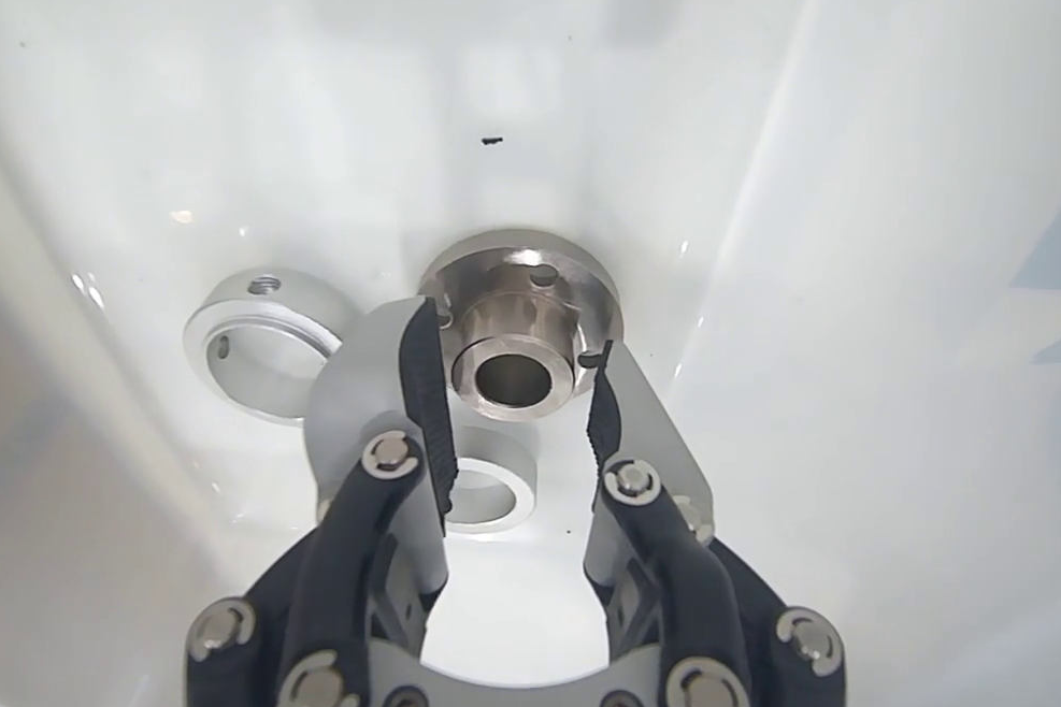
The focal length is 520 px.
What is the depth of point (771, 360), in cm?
14.9
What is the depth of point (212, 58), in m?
0.101
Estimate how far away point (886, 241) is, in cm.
12.1
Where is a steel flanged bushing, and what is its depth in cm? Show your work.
Location: (520, 287)
Edge pixels: (497, 230), (556, 410)
Apparent size = √((556 − 497)² + (410 − 230)²) = 189 px
Physical size ≈ 4.7 cm
Distance = focal length × physical size / apparent size = 520 × 4.7 / 189 = 12.9 cm
